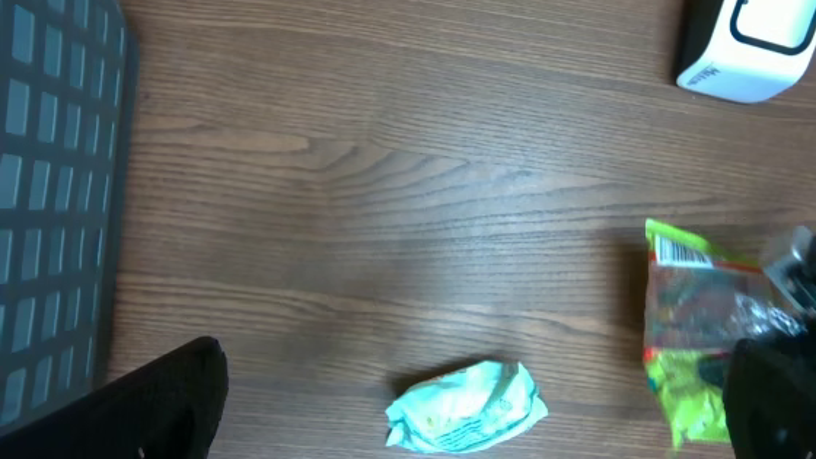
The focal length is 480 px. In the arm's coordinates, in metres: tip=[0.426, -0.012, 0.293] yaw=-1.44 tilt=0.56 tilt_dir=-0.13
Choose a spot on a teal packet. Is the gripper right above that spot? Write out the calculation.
Teal packet: at (464, 410)
Spot straight below the gripper: (408, 269)
Gap right in the picture ≈ 0.040 m
Gap up in the picture ≈ -0.101 m
Picture right, in the arm's axes = (cos(yaw), sin(yaw)) = (cos(-1.44), sin(-1.44)) = (0.130, -0.991)
Picture up, in the arm's axes = (-sin(yaw), cos(yaw)) = (0.991, 0.130)
Move = gap right · picture right + gap up · picture up = 0.040 · (0.130, -0.991) + (-0.101) · (0.991, 0.130) = (-0.095, -0.053) m
Goal = tip + move = (0.426, -0.012) + (-0.095, -0.053) = (0.331, -0.065) m
Distance to move = √((-0.095)² + (-0.053)²) = 0.109 m
Lined up (within 0.02 m)? 0.109 ≥ 0.02, so no
